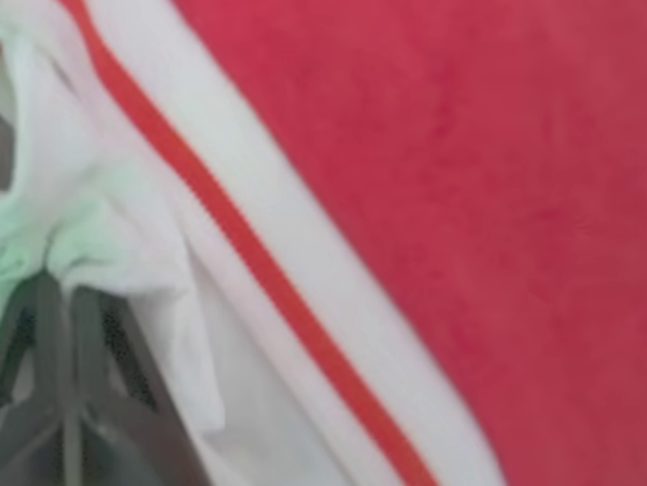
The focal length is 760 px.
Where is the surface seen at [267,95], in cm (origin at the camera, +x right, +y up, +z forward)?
(-0.8, 2.2, 11.8)

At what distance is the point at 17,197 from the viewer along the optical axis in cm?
9.3

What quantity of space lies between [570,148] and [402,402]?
0.058 m

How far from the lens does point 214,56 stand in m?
0.111

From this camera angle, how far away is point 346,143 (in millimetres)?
129

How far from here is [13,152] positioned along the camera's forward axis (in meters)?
0.098

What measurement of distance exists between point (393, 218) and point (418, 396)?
3.0 centimetres

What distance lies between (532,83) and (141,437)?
10.5cm

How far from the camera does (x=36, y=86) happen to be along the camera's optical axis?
9.2 cm

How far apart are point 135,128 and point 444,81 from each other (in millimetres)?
58

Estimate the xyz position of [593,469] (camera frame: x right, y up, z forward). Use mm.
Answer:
(50, -43, 174)

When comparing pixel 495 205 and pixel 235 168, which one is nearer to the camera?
pixel 235 168

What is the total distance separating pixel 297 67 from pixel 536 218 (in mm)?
58

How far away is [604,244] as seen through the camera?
167 mm

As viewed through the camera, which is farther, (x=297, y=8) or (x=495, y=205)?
(x=495, y=205)

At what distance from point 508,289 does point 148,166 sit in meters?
0.075

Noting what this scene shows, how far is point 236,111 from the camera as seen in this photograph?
0.377 ft

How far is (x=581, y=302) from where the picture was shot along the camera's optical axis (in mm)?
165

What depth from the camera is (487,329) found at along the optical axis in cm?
15.1

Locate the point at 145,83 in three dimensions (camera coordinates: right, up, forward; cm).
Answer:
(-2.4, 2.2, 10.5)
